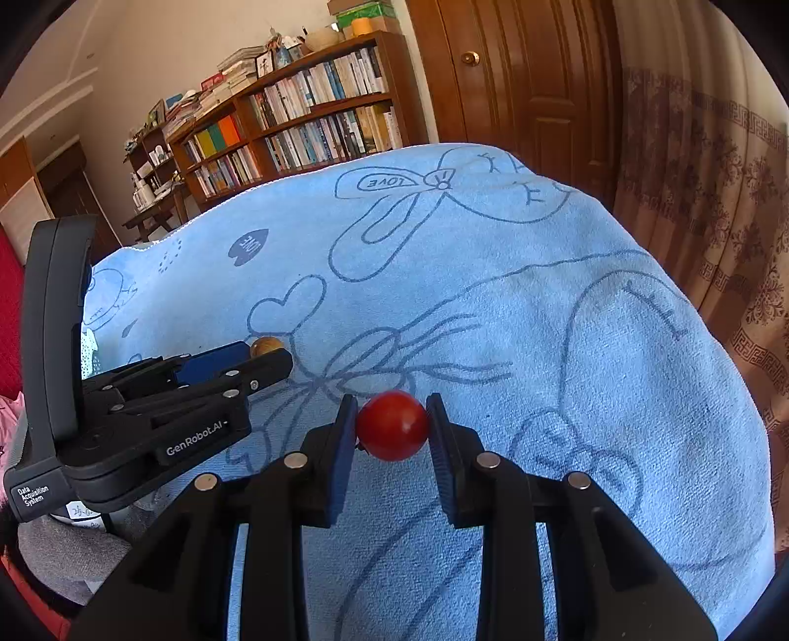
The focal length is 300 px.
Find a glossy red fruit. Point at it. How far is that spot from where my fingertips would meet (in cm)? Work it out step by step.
Where the fingertips would meet: at (394, 408), depth ≈ 12.9 cm
Glossy red fruit: at (392, 425), depth ≈ 10.8 cm
Forward = object depth − fingertip depth = 10.8 − 12.9 = -2.1 cm
Right of the fingertips ≈ -0.1 cm
Down from the fingertips ≈ 0.1 cm
Distance = √(forward² + right² + down²) = √((-2.1)² + (-0.1)² + 0.1²) = 2.1 cm
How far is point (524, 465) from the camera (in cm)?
12.2
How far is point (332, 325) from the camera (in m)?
0.220
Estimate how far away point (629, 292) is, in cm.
15.0
